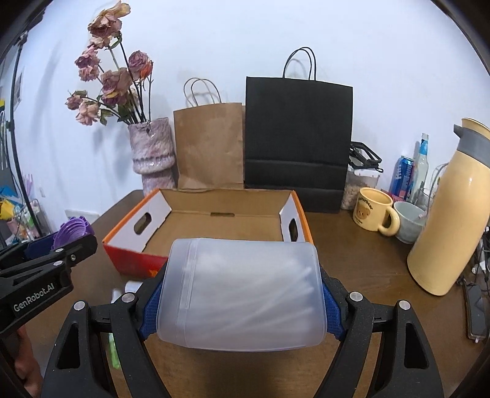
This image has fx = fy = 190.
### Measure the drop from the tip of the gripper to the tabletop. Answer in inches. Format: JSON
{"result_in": 5.6}

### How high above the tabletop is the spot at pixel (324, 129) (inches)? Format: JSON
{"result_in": 8.3}

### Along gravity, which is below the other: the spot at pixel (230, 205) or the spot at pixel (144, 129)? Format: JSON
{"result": "spot at pixel (230, 205)"}

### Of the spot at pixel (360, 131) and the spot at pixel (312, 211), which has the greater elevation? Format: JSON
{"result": "spot at pixel (360, 131)"}

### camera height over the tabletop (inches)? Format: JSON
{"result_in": 9.3}

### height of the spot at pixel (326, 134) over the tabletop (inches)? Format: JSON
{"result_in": 7.7}

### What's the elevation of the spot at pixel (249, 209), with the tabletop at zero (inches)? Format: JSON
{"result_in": 0.8}

